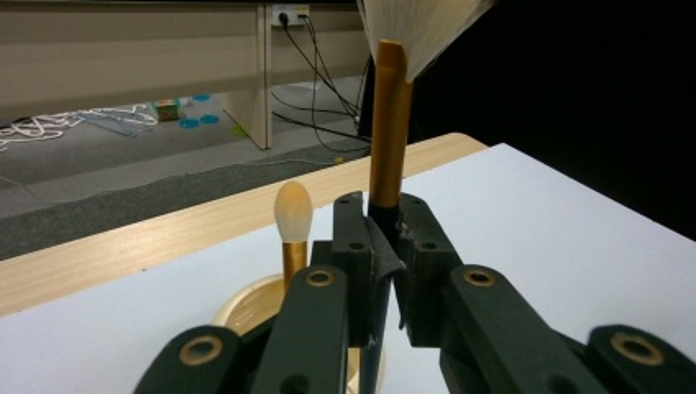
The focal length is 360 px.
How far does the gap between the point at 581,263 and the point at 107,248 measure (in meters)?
0.531

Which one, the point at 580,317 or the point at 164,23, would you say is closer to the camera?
the point at 580,317

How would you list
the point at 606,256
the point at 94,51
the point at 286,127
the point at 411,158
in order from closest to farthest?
the point at 606,256 < the point at 411,158 < the point at 94,51 < the point at 286,127

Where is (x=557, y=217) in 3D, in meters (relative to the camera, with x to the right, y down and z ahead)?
(0.281, 0.027, 0.477)

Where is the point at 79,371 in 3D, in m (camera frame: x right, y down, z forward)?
(-0.197, 0.128, 0.260)

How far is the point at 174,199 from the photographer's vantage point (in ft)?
4.763

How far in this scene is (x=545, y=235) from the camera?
446mm

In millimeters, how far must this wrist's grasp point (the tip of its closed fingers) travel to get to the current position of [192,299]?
264

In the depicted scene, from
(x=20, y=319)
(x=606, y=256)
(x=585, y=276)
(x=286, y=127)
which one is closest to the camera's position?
(x=20, y=319)

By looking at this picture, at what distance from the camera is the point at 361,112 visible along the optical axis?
1606 mm

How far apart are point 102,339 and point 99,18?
1304 mm

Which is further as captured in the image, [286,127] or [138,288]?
[286,127]

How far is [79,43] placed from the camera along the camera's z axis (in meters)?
1.186

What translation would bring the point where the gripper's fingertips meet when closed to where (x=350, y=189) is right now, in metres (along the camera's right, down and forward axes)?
(-0.006, -0.019, 0.399)

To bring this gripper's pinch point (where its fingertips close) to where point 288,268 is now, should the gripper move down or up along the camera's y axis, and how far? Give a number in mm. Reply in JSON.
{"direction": "down", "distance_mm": 34}

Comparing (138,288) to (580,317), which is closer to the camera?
(138,288)

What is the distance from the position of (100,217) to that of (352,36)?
131.2 cm

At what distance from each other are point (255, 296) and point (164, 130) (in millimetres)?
1926

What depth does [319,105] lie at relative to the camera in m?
2.223

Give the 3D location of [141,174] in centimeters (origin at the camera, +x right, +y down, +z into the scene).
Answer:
(-90.6, -10.0, 155.9)

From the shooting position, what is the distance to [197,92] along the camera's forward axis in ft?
4.869

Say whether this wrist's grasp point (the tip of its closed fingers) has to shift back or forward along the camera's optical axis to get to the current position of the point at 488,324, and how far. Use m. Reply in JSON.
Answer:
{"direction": "back", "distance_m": 0.056}

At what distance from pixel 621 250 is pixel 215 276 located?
1.554 ft

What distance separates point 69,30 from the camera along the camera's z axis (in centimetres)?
115.5

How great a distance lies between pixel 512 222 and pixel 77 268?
1.630ft

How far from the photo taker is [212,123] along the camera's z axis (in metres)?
1.990

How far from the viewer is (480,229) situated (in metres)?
0.443
